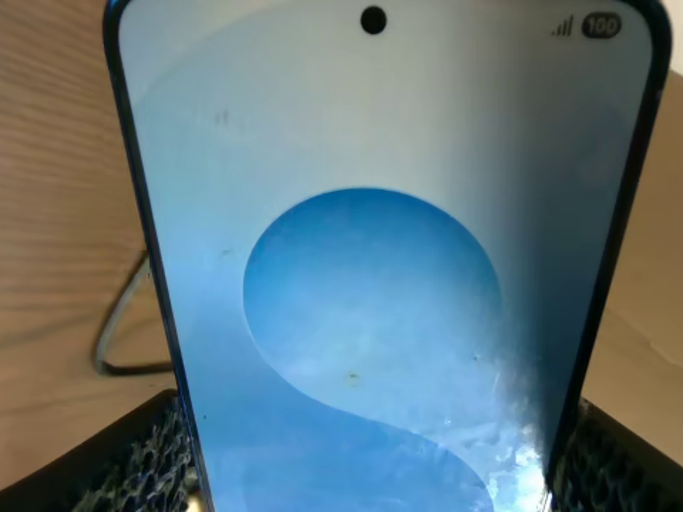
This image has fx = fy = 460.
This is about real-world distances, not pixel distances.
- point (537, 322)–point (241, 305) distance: 49 millimetres.
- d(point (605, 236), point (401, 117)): 35 millimetres.
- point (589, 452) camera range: 76 millimetres.
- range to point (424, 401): 83 millimetres.
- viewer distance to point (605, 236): 66 millimetres.
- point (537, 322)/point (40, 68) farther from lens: Point (40, 68).
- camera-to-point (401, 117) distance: 64 millimetres.
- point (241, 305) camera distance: 78 millimetres.
